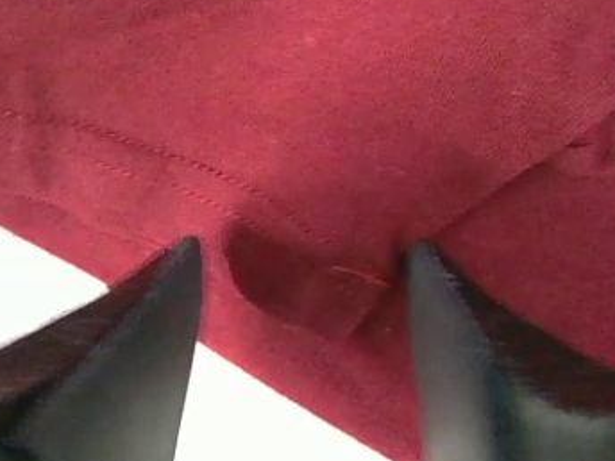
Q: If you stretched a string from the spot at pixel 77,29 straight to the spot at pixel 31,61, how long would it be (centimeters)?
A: Approx. 2 centimeters.
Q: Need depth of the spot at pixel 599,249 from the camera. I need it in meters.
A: Approx. 0.13 meters.
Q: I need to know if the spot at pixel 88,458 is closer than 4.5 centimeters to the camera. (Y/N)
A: N.
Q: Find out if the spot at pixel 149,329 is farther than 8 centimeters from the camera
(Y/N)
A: Y.
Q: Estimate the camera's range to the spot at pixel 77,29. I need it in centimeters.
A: Approx. 14 centimeters.
